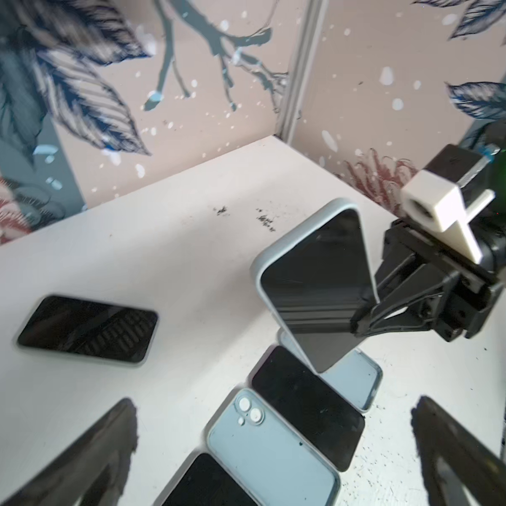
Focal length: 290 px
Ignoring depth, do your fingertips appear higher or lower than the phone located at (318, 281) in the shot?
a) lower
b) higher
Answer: a)
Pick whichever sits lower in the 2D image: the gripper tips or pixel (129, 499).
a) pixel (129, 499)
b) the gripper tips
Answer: a)
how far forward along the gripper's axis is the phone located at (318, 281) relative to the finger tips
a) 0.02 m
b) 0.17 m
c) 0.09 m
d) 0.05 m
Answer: c)
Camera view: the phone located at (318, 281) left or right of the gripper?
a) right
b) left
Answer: a)
